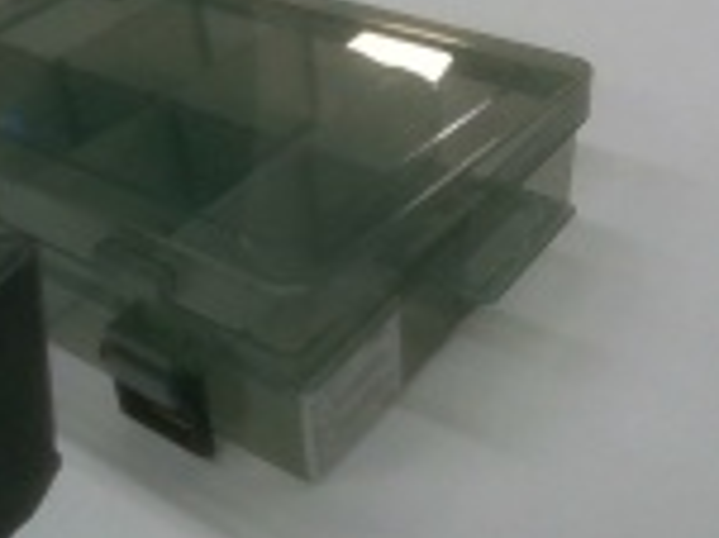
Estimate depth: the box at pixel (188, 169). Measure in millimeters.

Depth: 297 mm.

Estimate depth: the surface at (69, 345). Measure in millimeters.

Depth: 266 mm.

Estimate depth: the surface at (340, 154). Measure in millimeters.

Depth: 269 mm.

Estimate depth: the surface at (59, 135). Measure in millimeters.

Depth: 320 mm.

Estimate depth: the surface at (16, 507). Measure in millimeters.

Depth: 91 mm.

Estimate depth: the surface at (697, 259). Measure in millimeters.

Depth: 288 mm.

